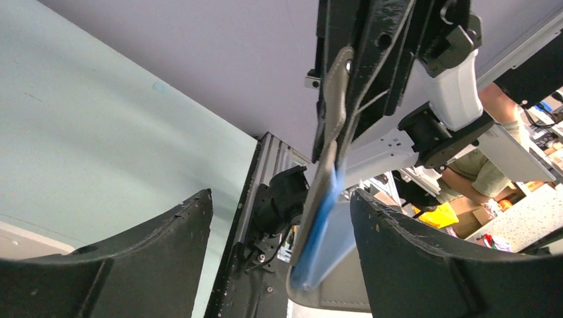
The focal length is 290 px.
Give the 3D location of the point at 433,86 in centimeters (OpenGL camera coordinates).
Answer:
(18.9, 9.2, -35.8)

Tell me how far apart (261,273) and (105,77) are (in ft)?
1.634

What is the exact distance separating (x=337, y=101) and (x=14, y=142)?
0.472 metres

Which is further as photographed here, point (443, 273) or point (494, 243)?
point (494, 243)

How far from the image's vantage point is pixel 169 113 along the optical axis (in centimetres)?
62.6

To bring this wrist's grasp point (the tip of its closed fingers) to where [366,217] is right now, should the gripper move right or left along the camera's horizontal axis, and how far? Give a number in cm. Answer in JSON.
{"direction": "right", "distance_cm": 3.6}

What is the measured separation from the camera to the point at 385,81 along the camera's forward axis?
19.8cm

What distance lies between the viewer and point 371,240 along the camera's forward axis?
11.0 centimetres

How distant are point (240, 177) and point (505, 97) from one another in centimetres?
74.9

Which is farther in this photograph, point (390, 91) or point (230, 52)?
point (230, 52)

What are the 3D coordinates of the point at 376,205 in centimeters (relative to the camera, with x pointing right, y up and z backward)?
(3.8, -1.9, -11.7)

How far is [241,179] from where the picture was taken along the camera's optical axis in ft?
2.080

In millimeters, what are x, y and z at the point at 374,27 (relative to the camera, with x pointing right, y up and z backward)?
(53, 78, -167)

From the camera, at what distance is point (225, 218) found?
53.9 cm

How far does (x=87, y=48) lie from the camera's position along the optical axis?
1.967 feet

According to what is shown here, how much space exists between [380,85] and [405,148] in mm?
290

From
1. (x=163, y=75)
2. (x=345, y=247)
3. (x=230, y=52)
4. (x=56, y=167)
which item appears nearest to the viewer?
(x=345, y=247)

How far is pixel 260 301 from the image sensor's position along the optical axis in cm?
46.9

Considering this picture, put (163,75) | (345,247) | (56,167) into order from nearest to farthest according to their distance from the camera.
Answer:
(345,247)
(56,167)
(163,75)

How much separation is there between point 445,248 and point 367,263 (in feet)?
0.160

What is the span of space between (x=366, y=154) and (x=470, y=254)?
1.392 feet

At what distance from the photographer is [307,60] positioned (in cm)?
68.6

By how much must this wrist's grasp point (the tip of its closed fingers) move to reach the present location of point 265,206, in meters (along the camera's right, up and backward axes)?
(-0.033, -0.071, -0.400)

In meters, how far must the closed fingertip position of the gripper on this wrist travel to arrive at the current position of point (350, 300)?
0.068

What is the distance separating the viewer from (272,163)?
0.742 metres

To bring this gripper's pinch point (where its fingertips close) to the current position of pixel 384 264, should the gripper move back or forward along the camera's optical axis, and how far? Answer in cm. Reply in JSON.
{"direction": "back", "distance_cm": 5.2}
